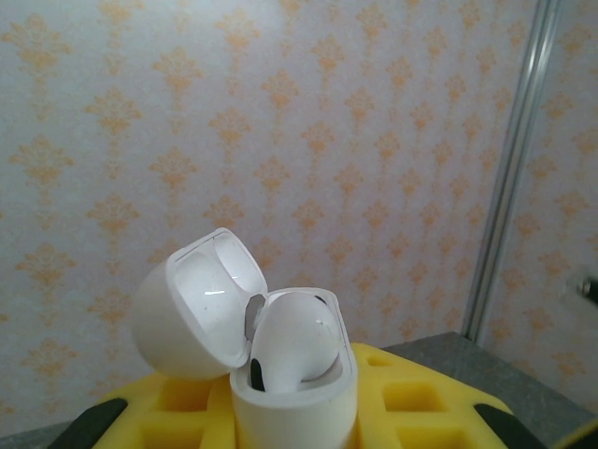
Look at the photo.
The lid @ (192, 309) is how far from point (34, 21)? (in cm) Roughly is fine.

46 centimeters

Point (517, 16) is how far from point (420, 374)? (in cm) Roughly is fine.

88 centimeters

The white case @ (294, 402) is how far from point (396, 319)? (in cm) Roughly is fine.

76 centimeters

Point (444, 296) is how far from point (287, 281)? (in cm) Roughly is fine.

42 centimeters

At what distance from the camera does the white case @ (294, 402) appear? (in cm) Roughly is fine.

5 centimeters

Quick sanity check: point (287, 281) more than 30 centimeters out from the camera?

yep

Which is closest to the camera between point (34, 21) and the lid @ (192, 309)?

the lid @ (192, 309)

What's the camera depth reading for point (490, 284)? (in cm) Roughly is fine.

83 centimeters

